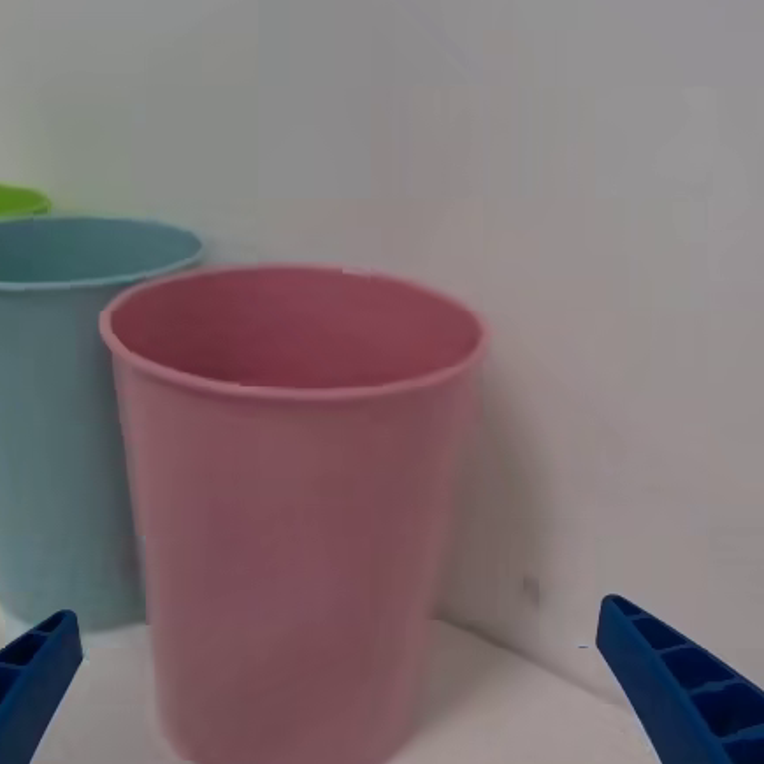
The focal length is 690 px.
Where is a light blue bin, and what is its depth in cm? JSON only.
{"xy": [21, 371], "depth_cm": 33.8}
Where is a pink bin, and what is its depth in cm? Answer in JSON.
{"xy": [290, 480], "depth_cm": 25.1}
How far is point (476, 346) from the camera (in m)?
0.280
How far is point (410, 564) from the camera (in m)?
0.296
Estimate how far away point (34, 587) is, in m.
0.410
